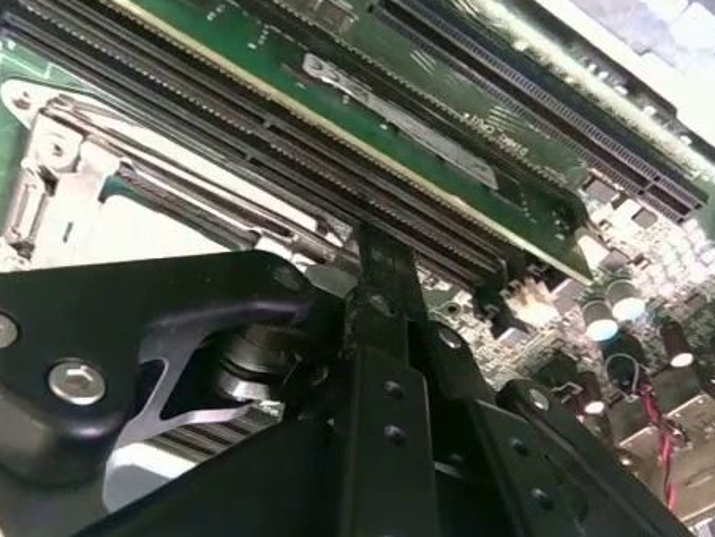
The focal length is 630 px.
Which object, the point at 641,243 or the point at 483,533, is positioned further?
the point at 641,243

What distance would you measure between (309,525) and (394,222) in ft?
0.337

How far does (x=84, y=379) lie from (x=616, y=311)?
0.468 ft

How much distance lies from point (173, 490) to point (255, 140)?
101mm

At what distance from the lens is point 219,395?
109mm

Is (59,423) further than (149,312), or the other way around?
(149,312)

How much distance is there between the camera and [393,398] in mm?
91

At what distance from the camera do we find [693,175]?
0.154 meters

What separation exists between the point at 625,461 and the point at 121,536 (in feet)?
0.586

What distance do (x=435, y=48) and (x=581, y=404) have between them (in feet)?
0.389

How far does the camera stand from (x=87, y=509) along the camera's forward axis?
0.069m

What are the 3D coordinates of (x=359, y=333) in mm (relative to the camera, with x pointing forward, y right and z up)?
(114, 0, -12)

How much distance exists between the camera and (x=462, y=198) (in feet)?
0.457

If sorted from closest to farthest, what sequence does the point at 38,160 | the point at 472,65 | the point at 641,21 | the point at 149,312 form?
the point at 641,21
the point at 149,312
the point at 472,65
the point at 38,160

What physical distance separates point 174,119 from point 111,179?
2.5 cm

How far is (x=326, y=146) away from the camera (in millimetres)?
150

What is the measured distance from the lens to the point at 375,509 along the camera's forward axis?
0.070m

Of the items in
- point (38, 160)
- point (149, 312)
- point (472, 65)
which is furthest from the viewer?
point (38, 160)

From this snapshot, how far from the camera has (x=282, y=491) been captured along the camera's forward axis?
0.246 ft

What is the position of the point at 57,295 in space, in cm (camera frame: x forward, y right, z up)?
(8.2, -4.0, -0.4)

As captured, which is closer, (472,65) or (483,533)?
(483,533)

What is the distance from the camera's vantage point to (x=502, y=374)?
0.202 meters

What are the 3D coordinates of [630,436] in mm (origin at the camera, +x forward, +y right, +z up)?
(194, 84, -52)
